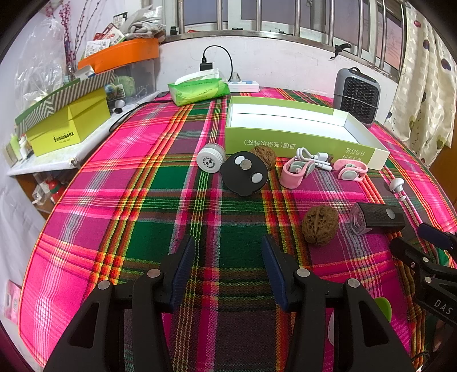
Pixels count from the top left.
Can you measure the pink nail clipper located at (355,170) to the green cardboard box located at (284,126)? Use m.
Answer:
0.143 m
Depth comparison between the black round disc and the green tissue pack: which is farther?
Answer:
the green tissue pack
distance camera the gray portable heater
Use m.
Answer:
0.260 m
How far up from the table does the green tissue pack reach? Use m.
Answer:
0.043 m
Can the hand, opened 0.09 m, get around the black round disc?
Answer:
yes
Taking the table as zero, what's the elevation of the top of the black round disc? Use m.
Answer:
0.021 m
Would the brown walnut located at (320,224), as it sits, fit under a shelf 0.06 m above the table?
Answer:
yes
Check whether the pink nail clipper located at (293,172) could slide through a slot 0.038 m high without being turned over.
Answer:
yes
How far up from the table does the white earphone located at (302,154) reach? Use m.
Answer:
0.028 m
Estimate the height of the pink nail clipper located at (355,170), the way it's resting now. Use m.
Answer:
0.017 m
